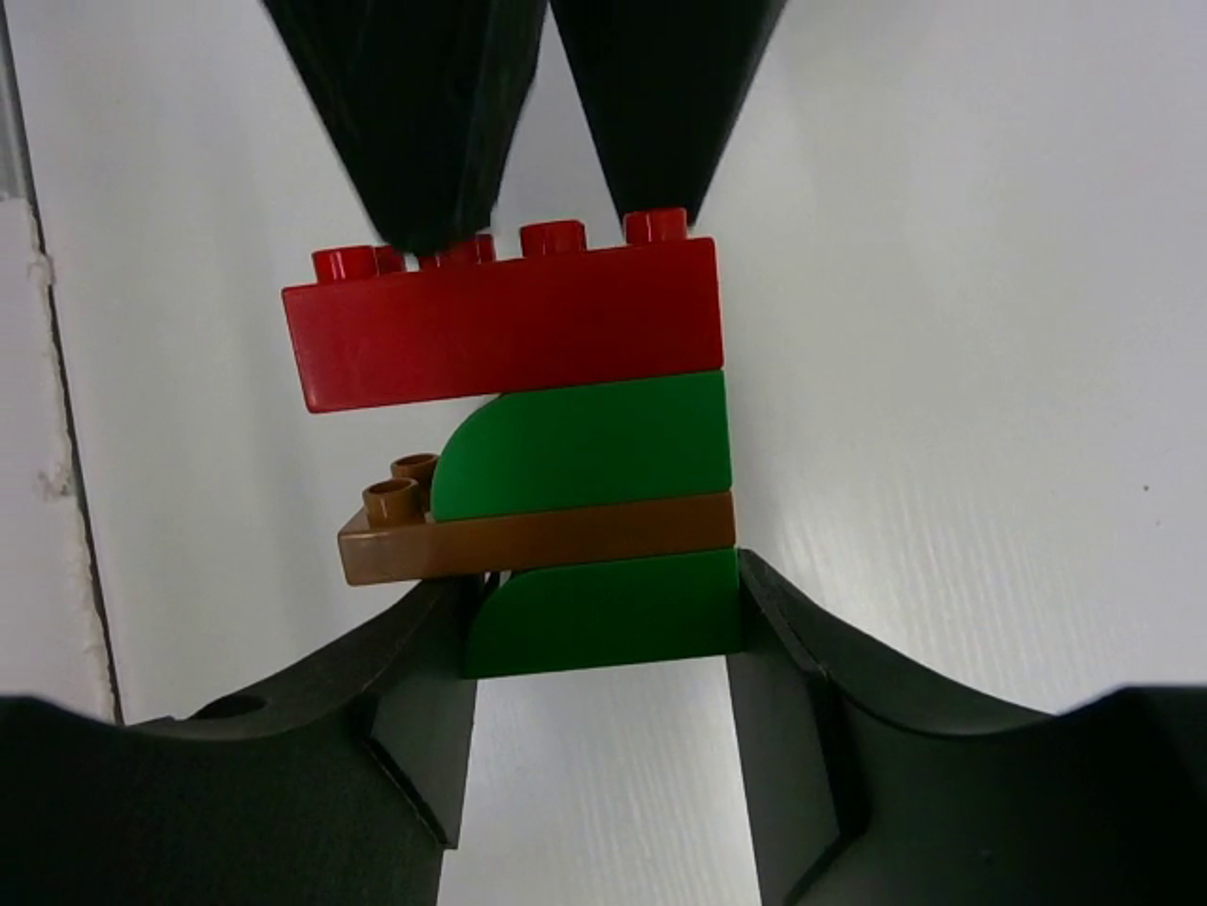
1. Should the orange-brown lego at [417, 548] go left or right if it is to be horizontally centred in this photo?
right
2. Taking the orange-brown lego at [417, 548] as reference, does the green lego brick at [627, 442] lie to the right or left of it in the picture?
right
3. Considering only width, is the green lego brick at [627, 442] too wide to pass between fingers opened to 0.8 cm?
yes
